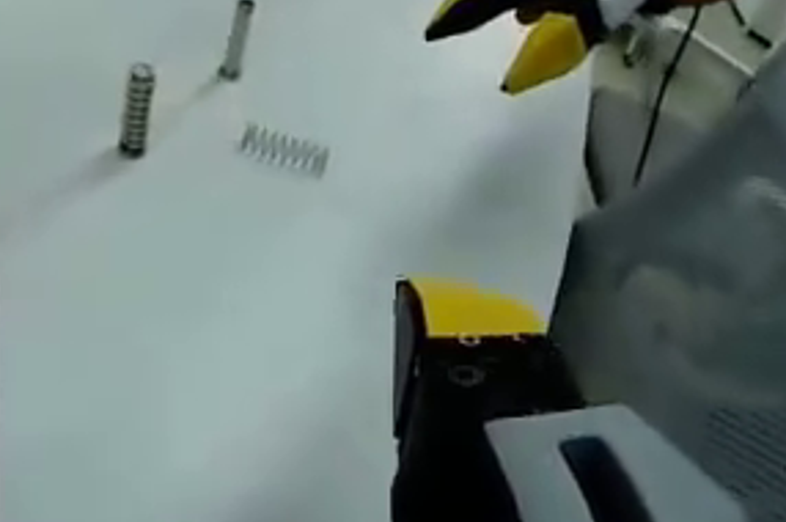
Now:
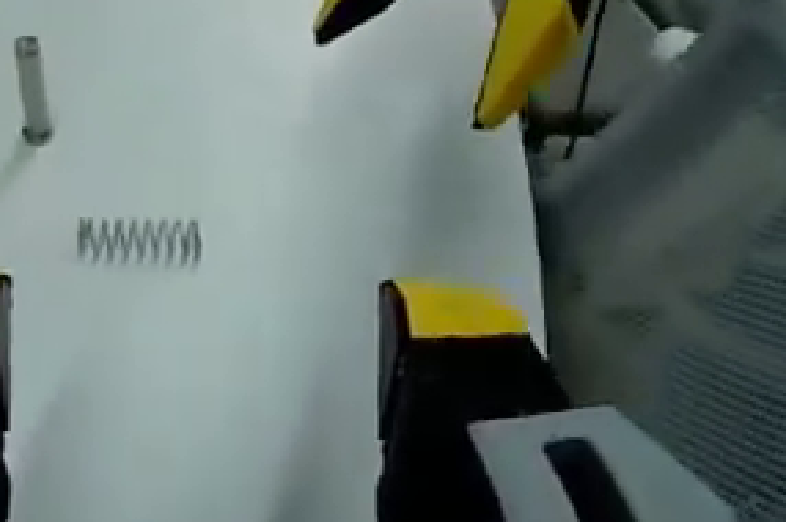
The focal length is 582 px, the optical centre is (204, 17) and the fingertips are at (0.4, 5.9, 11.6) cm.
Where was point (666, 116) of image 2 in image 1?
[685, 170]
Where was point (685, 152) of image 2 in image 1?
[694, 198]
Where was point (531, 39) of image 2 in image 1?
[541, 40]
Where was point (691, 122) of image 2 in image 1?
[706, 180]
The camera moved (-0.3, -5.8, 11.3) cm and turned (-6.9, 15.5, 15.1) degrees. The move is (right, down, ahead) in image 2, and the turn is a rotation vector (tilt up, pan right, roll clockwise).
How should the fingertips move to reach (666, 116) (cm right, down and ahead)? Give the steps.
Same point in image 1: (685, 170)
Lens distortion: too large to triangulate
Depth ~ 20.9 cm
Right of the camera ~ 22.0 cm
Down from the camera ~ 4.7 cm
Offset = (right, down, depth) - fingertips = (22.0, 4.7, 20.9) - (0.4, 5.9, 11.6) = (21.6, -1.2, 9.3) cm
Between the fingers? no
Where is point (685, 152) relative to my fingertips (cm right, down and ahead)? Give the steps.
Same point in image 1: (694, 198)
Lens distortion: too large to triangulate
Depth ~ 19.6 cm
Right of the camera ~ 22.4 cm
Down from the camera ~ 6.3 cm
Offset = (right, down, depth) - fingertips = (22.4, 6.3, 19.6) - (0.4, 5.9, 11.6) = (22.0, 0.4, 8.0) cm
Between the fingers? no
